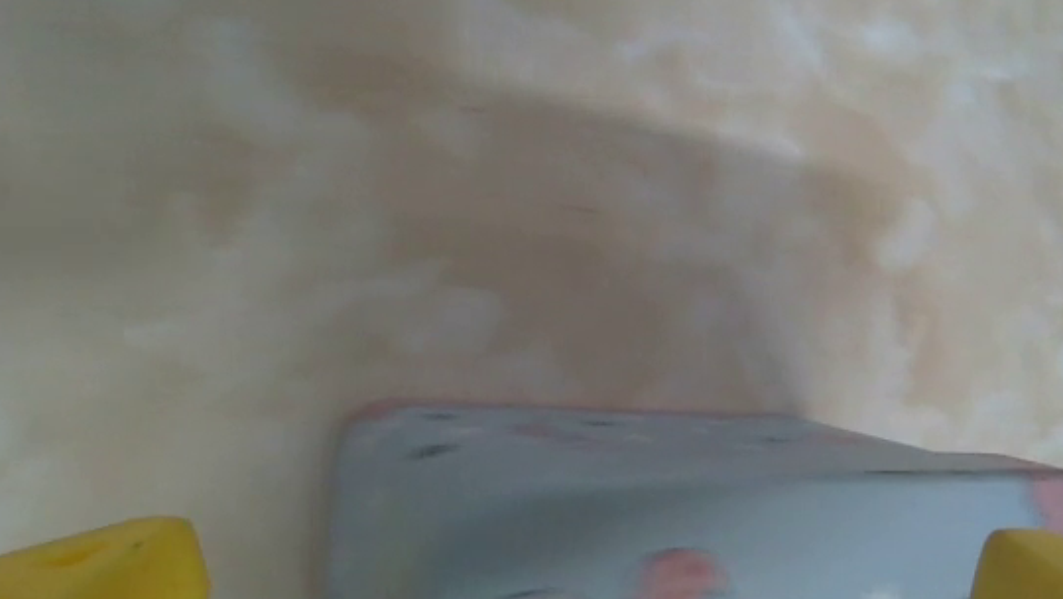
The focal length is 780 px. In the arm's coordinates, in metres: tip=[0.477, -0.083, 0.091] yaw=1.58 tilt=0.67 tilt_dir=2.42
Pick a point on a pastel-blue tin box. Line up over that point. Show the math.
Pastel-blue tin box: pixel (715, 590)
Where the gripper would land: (589, 563)
Error right in the picture: about 0.017 m
Error up in the picture: about -0.005 m
Picture right, in the arm's axes = (cos(yaw), sin(yaw)) = (cos(1.58), sin(1.58)) = (-0.009, 1.000)
Picture up, in the arm's axes = (-sin(yaw), cos(yaw)) = (-1.000, -0.009)
Move = error right * picture right + error up * picture up = 0.017 * (-0.009, 1.000) + (-0.005) * (-1.000, -0.009) = (0.005, 0.017) m
Goal = tip + move = (0.477, -0.083) + (0.005, 0.017) = (0.482, -0.066) m
Distance to move = sqrt(0.005^2 + 0.017^2) = 0.018 m
Already lined up (within 0.02 m)? 0.018 < 0.02, so yes
